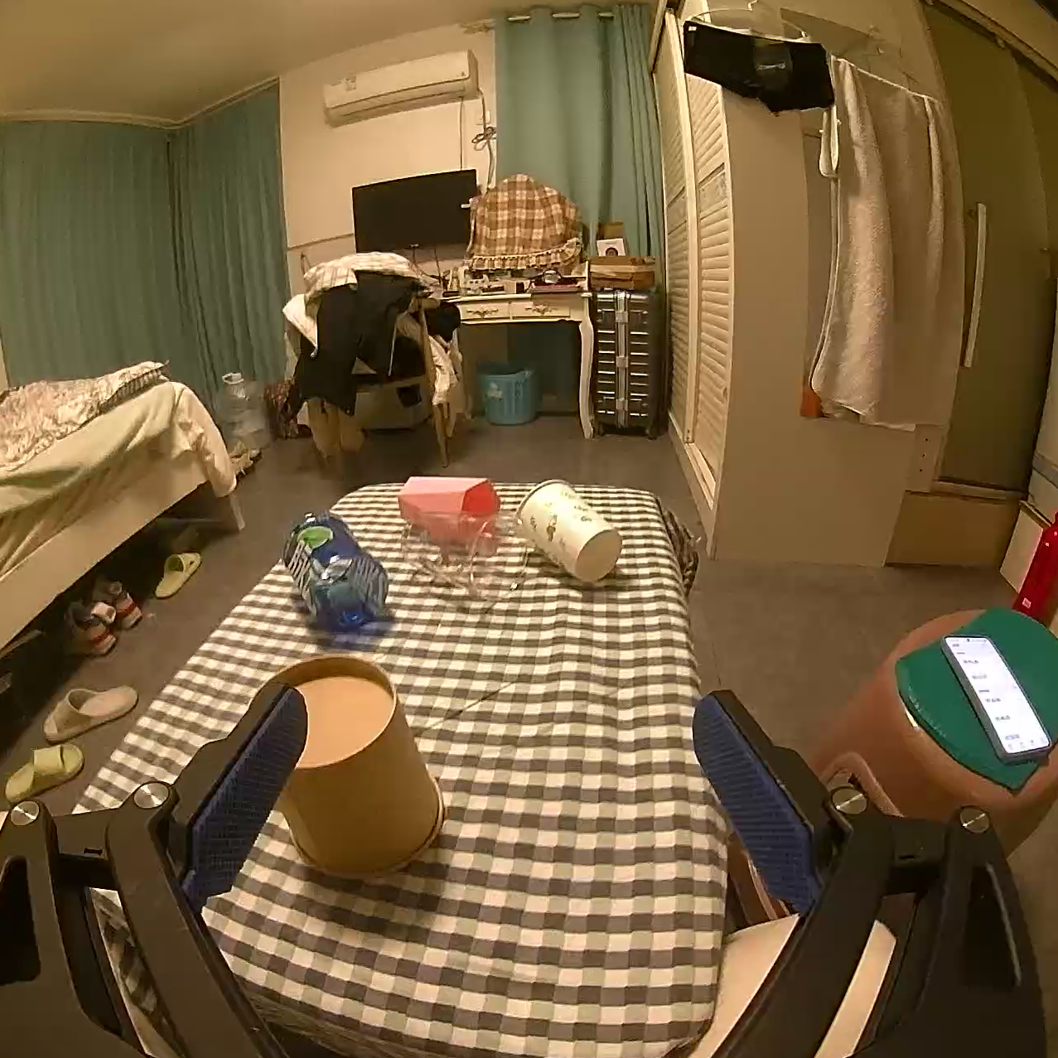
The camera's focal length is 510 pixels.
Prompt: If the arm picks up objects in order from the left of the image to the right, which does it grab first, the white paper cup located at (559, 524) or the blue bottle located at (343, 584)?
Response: The blue bottle

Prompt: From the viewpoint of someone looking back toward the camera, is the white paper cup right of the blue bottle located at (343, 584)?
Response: No

